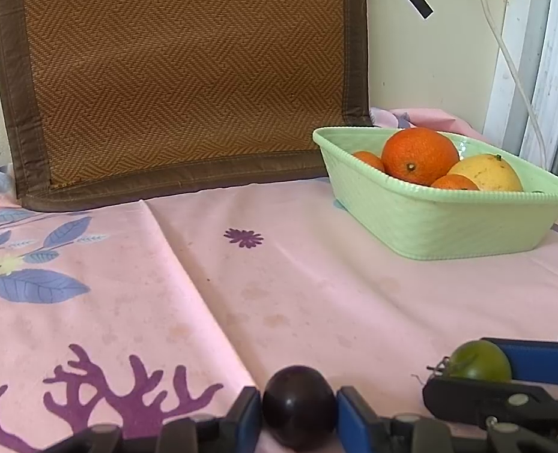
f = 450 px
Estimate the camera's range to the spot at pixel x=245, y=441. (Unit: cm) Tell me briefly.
Depth: 11.0cm.
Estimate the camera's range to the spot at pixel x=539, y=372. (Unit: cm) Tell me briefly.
Depth: 16.1cm.
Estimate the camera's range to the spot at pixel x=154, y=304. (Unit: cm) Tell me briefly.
Depth: 22.3cm.
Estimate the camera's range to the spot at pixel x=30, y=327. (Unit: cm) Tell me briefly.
Depth: 19.9cm.
